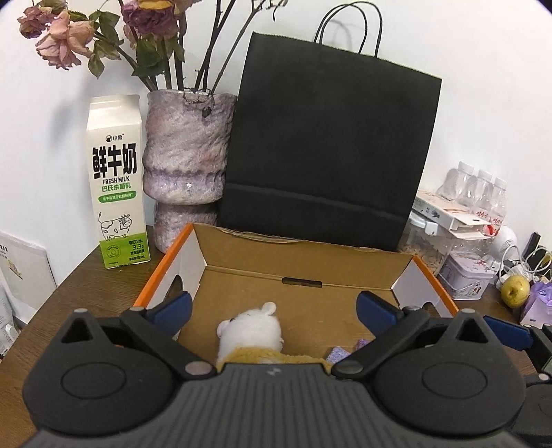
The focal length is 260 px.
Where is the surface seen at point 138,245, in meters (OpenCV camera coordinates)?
(-0.190, 0.022, 0.324)

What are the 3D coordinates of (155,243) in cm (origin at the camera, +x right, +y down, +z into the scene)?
(-18.4, 2.1, 36.9)

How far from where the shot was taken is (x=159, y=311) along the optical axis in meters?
0.105

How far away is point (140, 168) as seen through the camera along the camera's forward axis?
28.2cm

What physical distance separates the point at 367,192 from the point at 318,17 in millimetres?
296

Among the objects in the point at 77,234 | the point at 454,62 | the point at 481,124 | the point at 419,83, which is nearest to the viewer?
the point at 419,83

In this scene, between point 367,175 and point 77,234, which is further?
point 77,234

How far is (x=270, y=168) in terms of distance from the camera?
0.311 metres

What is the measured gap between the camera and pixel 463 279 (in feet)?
1.140

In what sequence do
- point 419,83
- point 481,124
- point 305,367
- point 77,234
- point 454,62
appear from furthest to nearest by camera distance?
1. point 77,234
2. point 481,124
3. point 454,62
4. point 419,83
5. point 305,367

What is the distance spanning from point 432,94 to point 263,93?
0.694 feet

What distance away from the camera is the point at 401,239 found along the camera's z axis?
0.345 meters

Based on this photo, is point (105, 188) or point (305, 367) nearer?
point (305, 367)

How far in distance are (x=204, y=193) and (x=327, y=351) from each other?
0.240 meters

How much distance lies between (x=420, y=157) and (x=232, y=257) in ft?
0.925

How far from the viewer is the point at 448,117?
0.361 m

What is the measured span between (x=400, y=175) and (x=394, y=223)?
6.6cm

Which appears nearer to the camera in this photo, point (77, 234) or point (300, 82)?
point (300, 82)

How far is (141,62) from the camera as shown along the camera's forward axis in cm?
23.7

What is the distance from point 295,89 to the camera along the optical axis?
0.271 m

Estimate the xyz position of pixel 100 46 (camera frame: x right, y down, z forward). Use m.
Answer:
(-0.201, -0.212, 0.186)

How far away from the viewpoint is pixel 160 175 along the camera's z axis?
0.974ft

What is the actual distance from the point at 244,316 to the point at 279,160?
18.5cm
